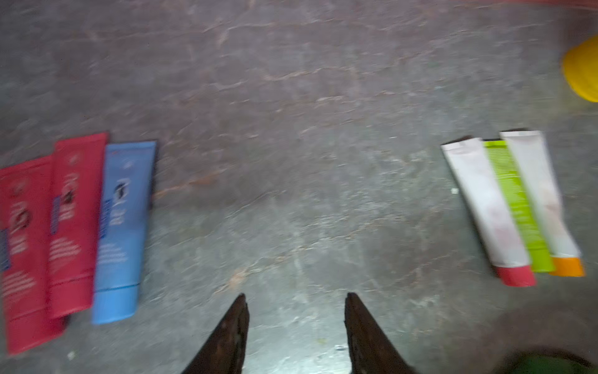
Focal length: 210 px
the point at (300, 138) to the table at (291, 128) straight line:
1.5 cm
measured depth of the table at (291, 128):
24.6 cm
the point at (227, 200) to the point at (334, 205) straight line:
11.6 cm
camera proximity the point at (523, 48) vs the point at (227, 200):
The point at (227, 200)
real distance the point at (205, 314) to the point at (98, 329):
8.9 cm
nearer item, the point at (63, 83) vs the point at (98, 329):
The point at (98, 329)
depth at the point at (334, 205):
23.5 cm
the point at (205, 314) camera range:
19.7 cm
